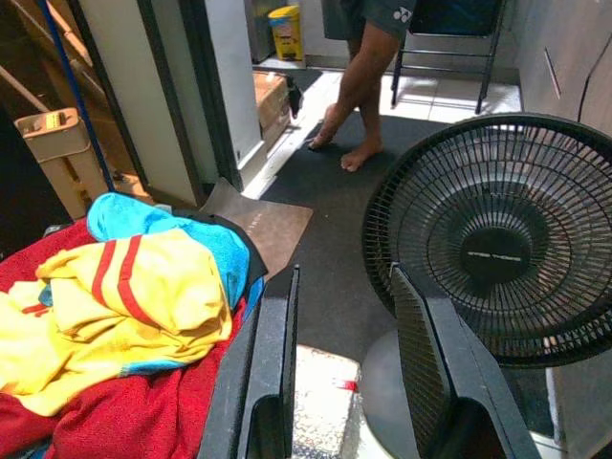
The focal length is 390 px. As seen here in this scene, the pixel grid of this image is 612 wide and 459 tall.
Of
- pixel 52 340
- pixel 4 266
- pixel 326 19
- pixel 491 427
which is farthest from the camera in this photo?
pixel 326 19

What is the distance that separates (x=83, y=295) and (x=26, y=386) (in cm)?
8.0

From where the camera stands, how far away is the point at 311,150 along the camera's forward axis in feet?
4.804

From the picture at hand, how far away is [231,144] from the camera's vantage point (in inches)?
47.52

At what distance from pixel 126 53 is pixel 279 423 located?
1.100 metres

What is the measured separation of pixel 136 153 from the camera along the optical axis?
118.4 cm

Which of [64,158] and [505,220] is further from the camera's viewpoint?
[64,158]

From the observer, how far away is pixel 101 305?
344mm

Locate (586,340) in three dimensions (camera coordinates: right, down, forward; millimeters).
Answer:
(328, 133, 456)

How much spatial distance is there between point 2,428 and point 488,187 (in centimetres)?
50.0

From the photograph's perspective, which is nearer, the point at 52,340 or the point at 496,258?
the point at 52,340

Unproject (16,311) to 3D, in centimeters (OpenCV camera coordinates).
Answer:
(-28.4, 8.1, 37.6)

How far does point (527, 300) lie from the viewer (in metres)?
0.471

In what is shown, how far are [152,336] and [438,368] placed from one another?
32.8 cm

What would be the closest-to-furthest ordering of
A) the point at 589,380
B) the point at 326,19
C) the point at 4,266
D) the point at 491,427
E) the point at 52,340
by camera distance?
the point at 491,427 → the point at 52,340 → the point at 4,266 → the point at 589,380 → the point at 326,19

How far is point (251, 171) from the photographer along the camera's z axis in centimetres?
133.2

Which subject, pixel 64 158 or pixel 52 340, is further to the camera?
pixel 64 158

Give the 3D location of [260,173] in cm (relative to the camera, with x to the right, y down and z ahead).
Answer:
(-16.9, -19.2, 137.7)

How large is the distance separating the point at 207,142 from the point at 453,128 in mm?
876

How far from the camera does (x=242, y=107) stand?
121.8 centimetres

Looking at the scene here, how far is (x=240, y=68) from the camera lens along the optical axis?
116.8 cm

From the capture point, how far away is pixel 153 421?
283 millimetres
